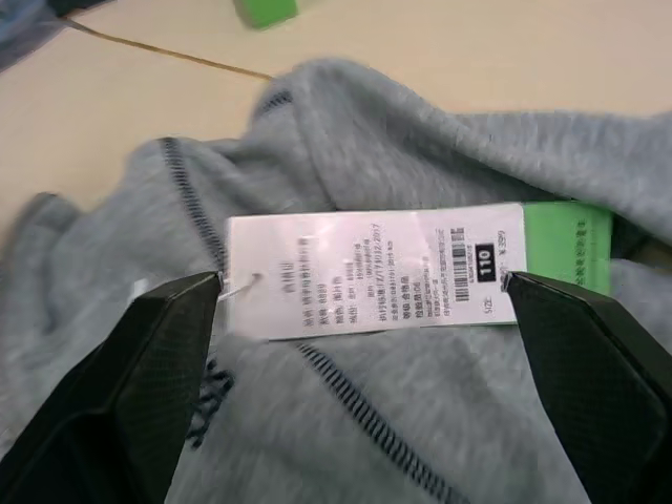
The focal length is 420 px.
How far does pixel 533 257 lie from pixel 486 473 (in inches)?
2.80

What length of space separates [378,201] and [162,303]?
0.327ft

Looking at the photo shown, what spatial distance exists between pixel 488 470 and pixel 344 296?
0.213 feet

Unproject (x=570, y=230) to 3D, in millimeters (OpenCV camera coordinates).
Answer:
(82, -7, 141)

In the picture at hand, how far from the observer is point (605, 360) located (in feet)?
0.214

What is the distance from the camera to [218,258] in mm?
148

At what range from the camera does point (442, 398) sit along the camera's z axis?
121mm

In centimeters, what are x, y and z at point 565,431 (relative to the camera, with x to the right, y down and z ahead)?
(4.4, 3.4, 7.7)

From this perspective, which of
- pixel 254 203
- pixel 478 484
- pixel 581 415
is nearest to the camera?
pixel 581 415

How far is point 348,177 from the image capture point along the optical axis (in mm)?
156

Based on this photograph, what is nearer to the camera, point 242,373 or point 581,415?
point 581,415

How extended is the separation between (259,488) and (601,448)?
8.7 cm

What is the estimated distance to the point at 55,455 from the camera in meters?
0.055

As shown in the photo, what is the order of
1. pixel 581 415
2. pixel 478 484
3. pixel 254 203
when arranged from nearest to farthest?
1. pixel 581 415
2. pixel 478 484
3. pixel 254 203

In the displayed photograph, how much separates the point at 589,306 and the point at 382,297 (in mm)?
74

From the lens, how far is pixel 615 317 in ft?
0.228

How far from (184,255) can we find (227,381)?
0.163 ft

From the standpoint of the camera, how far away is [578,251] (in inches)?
5.47

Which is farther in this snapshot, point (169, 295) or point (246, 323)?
point (246, 323)

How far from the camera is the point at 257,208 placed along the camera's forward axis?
16.2 centimetres

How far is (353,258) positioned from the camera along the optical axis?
0.469 ft

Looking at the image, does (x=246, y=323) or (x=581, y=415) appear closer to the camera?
(x=581, y=415)

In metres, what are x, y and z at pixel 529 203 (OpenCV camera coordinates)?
(0.070, -0.017, 0.145)
